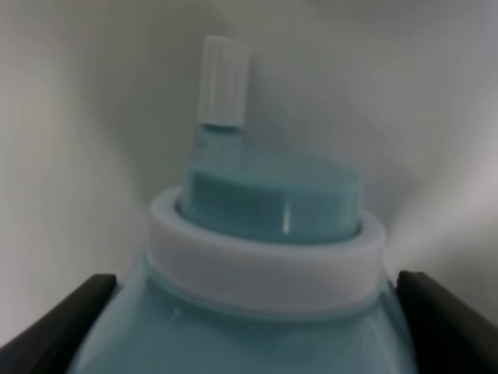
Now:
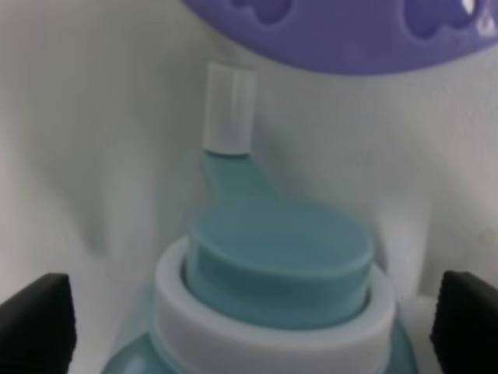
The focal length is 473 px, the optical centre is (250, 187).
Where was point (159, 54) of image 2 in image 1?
out of view
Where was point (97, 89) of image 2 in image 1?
[166, 23]
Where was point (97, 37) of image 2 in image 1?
out of view
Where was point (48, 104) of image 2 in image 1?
[118, 36]
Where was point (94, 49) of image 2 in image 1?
out of view
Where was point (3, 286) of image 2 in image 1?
[64, 214]
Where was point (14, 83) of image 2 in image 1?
[85, 15]
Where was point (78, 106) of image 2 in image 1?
[146, 39]
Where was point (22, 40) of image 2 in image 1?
out of view
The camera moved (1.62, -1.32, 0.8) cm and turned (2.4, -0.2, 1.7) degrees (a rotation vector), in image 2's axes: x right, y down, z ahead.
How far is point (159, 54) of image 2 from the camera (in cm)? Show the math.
Same point in image 1: out of view, so can't triangulate
Estimated depth ≈ 12.1 cm
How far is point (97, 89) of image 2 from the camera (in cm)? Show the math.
Same point in image 1: (166, 23)
Lens distortion: small
Corrected for the turn = (166, 23) rotated by (-2.4, 0.2, -1.7) degrees = (164, 47)
Shift in x = 164 - 97 = 67 px
Pixels from centre = 164 - 250 = -86 px
Depth = (focal length · move right - pixels from centre · move ahead) / shift = (473 · 1.62 - (-86) · 0.8) / 67 = (766.26 - (-68.8)) / 67 = 835.06 / 67 = 12.5 cm
